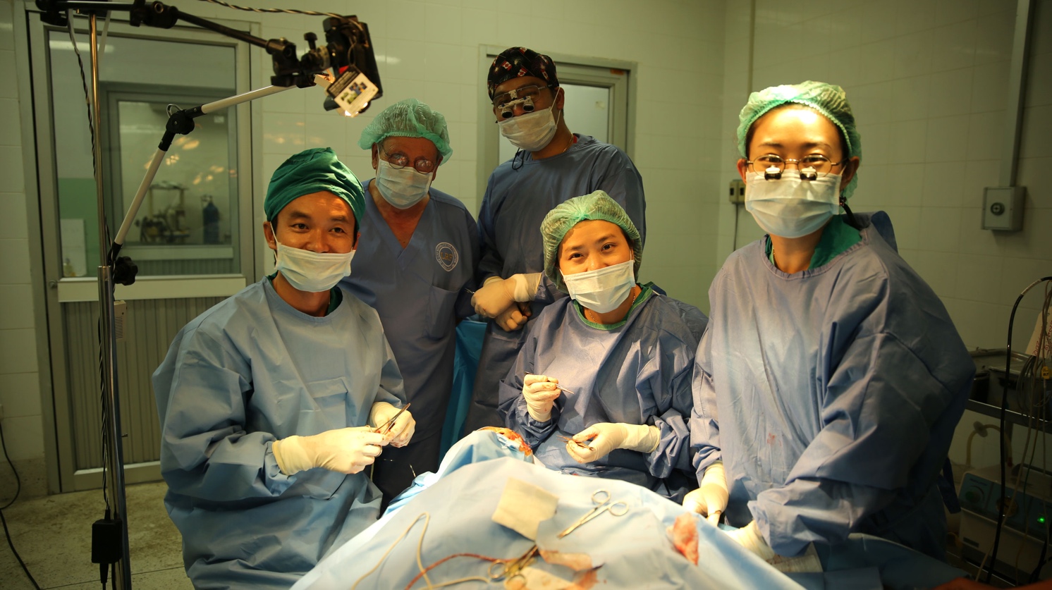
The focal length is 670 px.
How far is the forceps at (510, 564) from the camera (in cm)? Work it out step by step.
Edge pixels: (488, 573), (537, 552)
Real span: about 10.2 cm
Apparent span = sqrt((537 - 488)^2 + (573 - 552)^2) = 53 px
Depth = focal length * real span / apparent span = 670 * 10.2 / 53 = 128.9 cm
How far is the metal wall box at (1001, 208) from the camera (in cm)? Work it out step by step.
Edge pixels: (1003, 186), (1003, 230)
Real span: about 19.3 cm
Apparent span = 230 - 186 = 44 px
Depth = focal length * real span / apparent span = 670 * 19.3 / 44 = 293.9 cm
